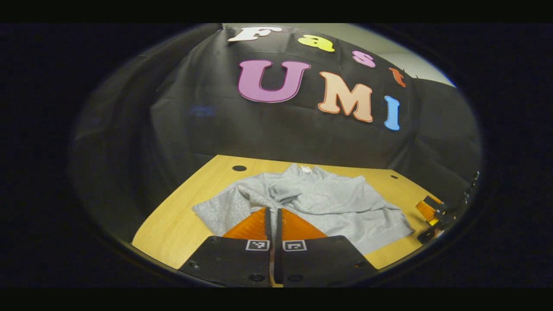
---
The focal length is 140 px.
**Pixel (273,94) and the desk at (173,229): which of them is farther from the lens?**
My answer is pixel (273,94).

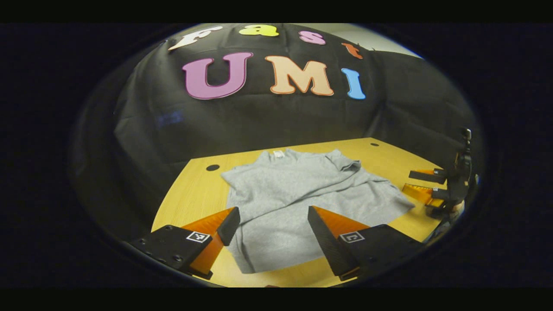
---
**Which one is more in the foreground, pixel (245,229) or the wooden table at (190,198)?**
That's pixel (245,229).

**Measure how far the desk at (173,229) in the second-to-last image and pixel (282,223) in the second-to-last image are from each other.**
The distance is about 259mm.

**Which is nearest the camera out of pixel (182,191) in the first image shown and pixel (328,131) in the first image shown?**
Pixel (182,191) in the first image shown is the nearer one.

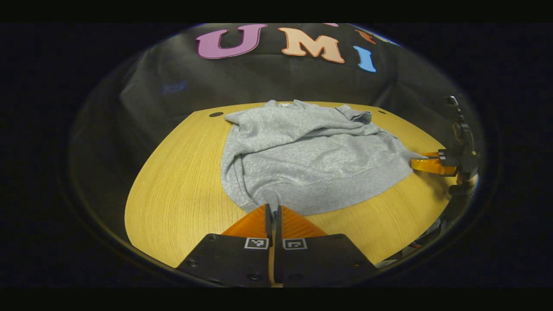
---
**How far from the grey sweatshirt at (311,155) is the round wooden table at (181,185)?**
My estimate is 228mm.

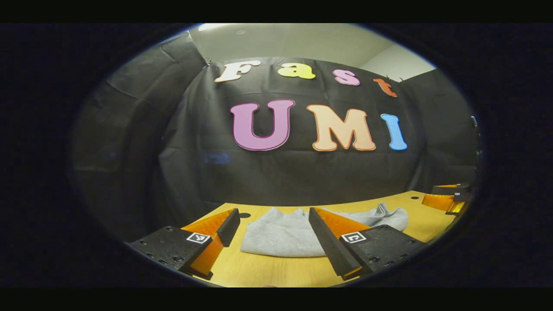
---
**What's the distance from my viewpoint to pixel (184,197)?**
Roughly 608mm.

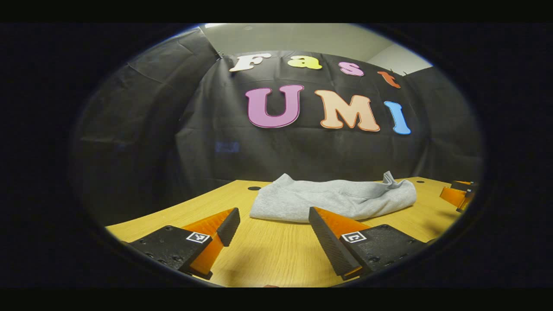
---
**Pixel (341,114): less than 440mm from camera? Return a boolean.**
false

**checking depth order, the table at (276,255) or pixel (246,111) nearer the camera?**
That's the table at (276,255).

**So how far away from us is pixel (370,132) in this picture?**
About 611mm from the camera.

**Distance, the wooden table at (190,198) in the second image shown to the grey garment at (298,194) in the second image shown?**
319mm

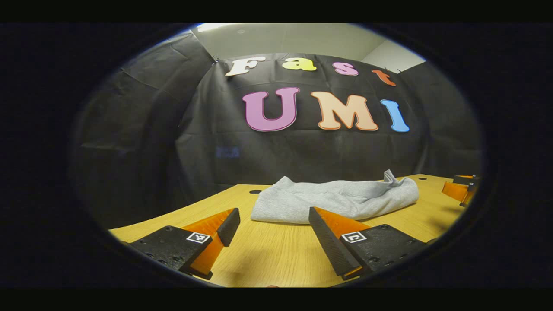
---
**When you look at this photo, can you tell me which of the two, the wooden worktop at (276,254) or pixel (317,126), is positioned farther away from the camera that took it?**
Looks like pixel (317,126).

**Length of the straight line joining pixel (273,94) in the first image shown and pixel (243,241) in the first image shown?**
roughly 667mm

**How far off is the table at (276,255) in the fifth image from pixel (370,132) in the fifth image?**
Roughly 755mm.

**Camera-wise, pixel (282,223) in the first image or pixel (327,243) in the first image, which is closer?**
It looks like pixel (327,243) in the first image is nearer.

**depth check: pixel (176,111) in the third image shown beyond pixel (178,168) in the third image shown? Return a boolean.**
true

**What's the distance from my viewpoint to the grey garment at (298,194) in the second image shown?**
It's 314mm away.

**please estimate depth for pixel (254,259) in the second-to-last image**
Its depth is about 139mm.

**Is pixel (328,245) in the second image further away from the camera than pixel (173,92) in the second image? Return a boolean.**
false

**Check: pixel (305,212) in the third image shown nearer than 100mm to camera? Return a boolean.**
false

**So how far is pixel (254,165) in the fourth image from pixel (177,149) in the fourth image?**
Somewhere around 459mm.

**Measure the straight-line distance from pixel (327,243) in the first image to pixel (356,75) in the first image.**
Around 884mm, point to point.

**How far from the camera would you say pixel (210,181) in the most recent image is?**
That's 708mm.

